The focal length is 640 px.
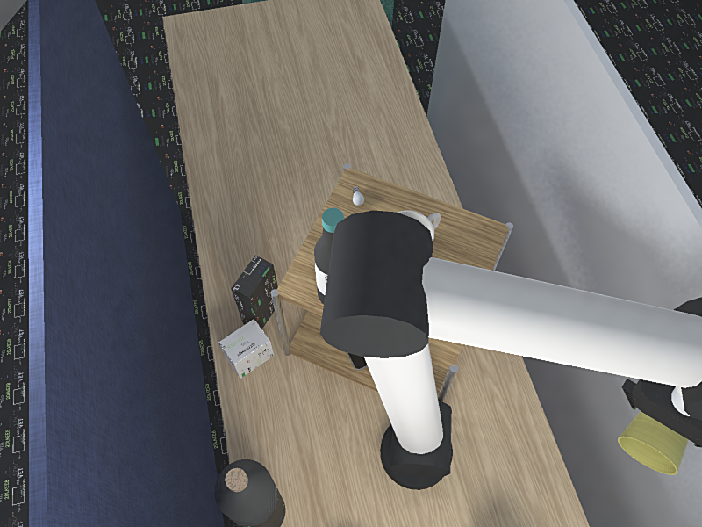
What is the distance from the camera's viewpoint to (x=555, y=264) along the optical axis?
1633 millimetres

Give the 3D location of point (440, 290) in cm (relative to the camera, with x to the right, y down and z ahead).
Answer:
(8.4, 2.5, 60.1)

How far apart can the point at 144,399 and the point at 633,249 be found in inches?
41.03

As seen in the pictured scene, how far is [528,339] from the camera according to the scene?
0.62 m

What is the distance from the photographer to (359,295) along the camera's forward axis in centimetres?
57.2

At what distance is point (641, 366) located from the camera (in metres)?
0.65

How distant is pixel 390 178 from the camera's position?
153.5 centimetres

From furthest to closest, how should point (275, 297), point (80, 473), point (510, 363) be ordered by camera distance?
point (510, 363) → point (275, 297) → point (80, 473)

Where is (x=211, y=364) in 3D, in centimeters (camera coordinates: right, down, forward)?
(-49.9, 36.4, 229.3)

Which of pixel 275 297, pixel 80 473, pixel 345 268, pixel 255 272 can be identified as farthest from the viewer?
pixel 255 272

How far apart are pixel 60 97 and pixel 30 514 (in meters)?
0.76

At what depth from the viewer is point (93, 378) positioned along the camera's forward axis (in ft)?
3.37

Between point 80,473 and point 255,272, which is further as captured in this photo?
point 255,272

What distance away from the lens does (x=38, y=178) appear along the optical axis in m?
0.98

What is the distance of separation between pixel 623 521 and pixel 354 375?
2.690 feet

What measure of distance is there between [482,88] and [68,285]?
131.4 cm

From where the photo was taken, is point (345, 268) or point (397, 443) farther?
point (397, 443)

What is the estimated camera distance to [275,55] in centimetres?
173.3

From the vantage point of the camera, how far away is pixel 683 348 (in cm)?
64.3

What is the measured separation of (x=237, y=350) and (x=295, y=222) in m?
0.37

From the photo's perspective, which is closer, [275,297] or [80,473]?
[80,473]

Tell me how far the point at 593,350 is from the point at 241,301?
2.464ft

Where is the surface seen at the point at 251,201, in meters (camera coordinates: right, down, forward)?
(-0.234, -0.145, 1.499)
